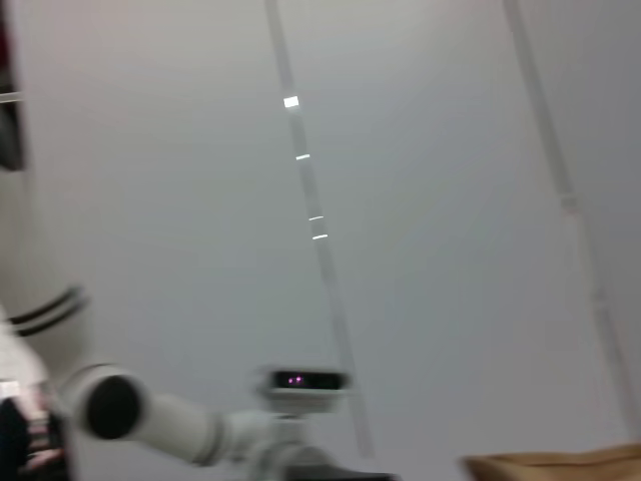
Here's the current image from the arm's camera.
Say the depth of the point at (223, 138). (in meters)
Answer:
Approx. 0.906 meters.
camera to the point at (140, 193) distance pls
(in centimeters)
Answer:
Approx. 87.3 centimeters.
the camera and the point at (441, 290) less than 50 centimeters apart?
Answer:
No.
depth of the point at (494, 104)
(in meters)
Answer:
Approx. 0.982 meters.
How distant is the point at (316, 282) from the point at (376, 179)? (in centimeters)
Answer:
Approx. 18.4 centimeters.
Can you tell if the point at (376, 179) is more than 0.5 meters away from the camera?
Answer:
Yes.
